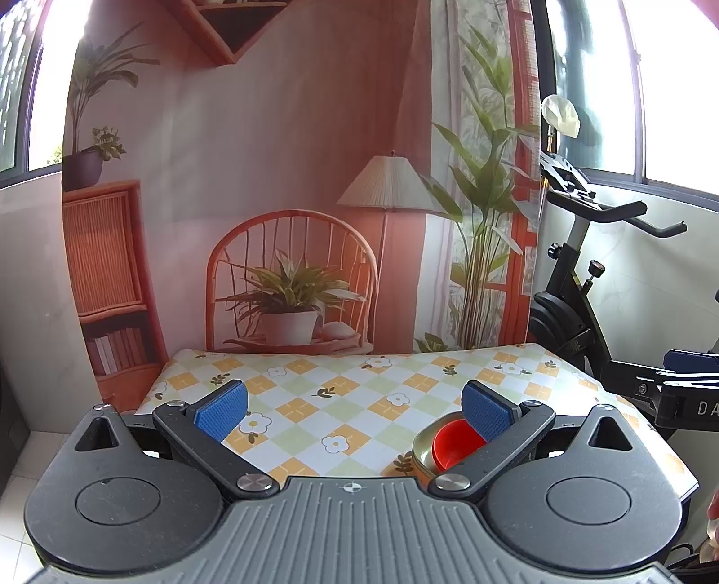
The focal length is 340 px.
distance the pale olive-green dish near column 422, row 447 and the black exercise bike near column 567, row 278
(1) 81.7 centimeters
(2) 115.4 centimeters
(1)
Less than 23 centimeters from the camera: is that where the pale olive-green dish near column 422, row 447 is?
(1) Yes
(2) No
(2)
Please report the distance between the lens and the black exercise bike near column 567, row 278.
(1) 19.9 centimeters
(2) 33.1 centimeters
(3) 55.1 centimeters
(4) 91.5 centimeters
(4)
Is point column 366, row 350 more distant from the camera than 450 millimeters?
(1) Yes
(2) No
(1)
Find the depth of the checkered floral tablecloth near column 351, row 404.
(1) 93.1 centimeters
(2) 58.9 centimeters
(2)
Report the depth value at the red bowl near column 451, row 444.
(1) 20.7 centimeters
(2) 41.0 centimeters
(2)
